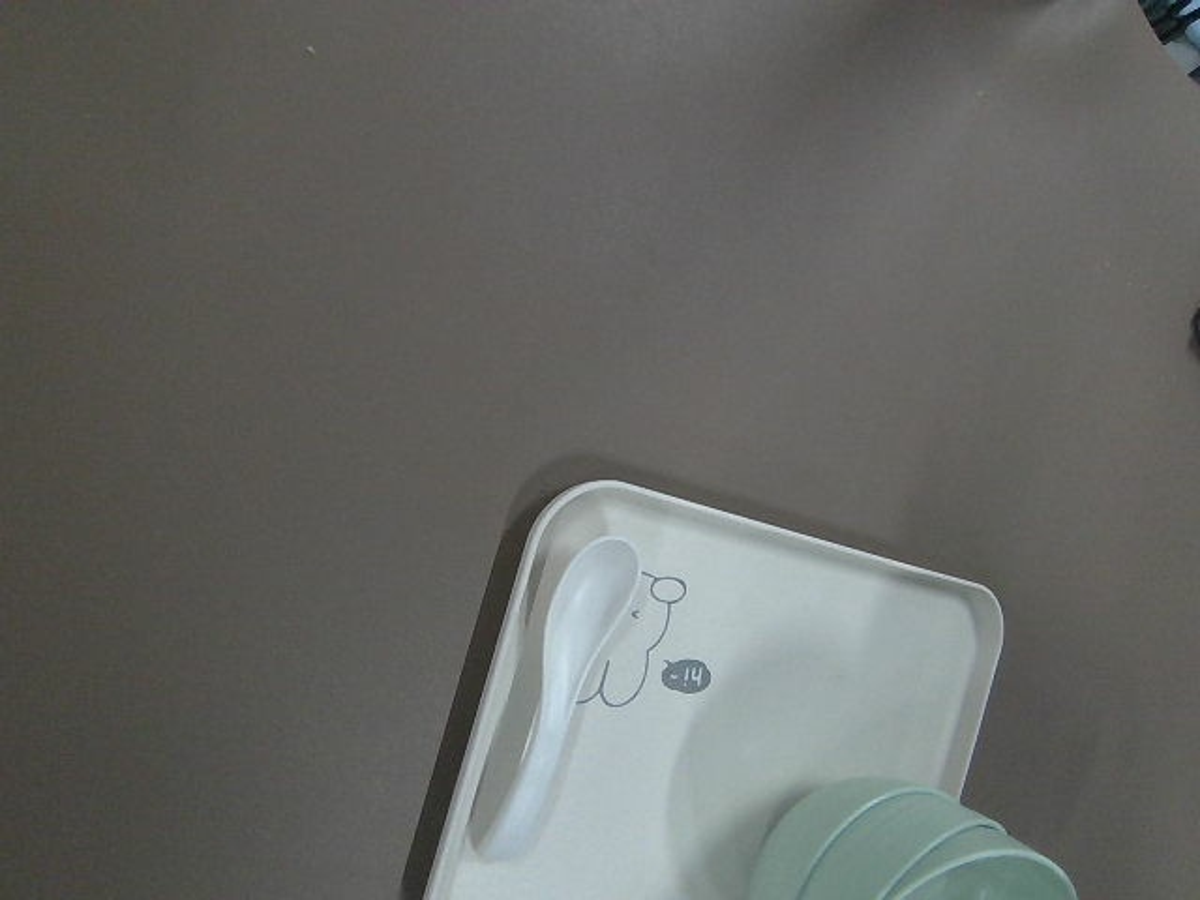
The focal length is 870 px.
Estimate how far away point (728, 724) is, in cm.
42.5
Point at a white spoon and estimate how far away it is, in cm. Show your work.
Position in the image: (593, 595)
Edge pixels: (488, 858), (616, 538)
Apparent size = sqrt((616 - 488)^2 + (858 - 538)^2) = 345 px
Actual size ≈ 14.3 cm
Distance from the camera = focal length * actual size / apparent size = 870 * 14.3 / 345 = 36.1 cm
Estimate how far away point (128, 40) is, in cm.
28.0
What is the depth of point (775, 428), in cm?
41.9
